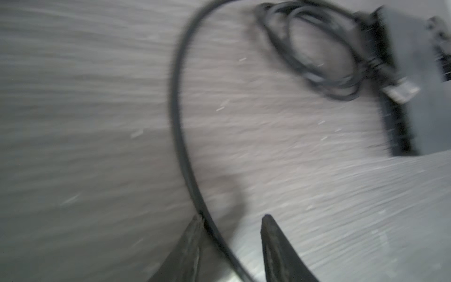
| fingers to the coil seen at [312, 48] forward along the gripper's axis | 11.9 centimeters |
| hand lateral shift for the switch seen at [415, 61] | right: 21.7 centimeters |
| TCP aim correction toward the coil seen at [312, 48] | right: 8.6 centimeters, then up: 8.9 centimeters |
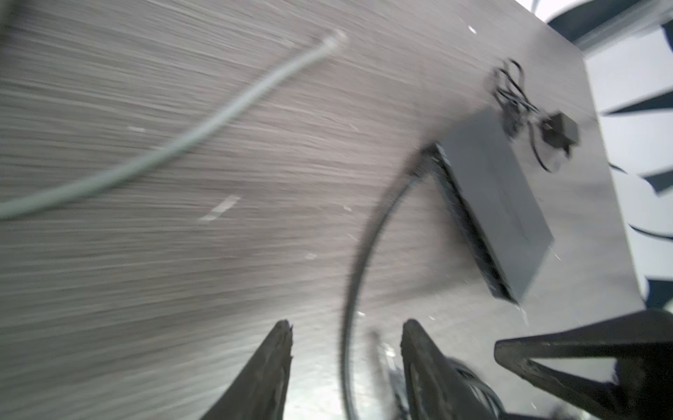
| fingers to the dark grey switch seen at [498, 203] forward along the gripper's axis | 13.5 centimeters |
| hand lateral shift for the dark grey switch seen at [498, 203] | right: 14.9 centimeters |
